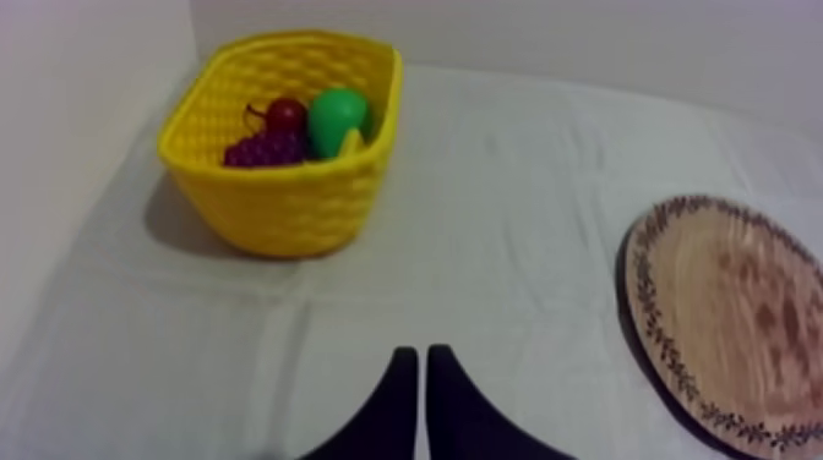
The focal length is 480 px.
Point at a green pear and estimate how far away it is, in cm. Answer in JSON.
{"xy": [337, 120], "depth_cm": 41.9}
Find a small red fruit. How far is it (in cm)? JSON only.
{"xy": [285, 115], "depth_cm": 44.3}
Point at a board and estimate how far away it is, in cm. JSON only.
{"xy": [735, 319], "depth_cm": 35.0}
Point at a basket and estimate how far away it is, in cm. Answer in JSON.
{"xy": [288, 202], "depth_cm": 32.0}
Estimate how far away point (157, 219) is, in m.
0.430
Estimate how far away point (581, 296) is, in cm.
37.4
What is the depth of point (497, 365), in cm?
33.6
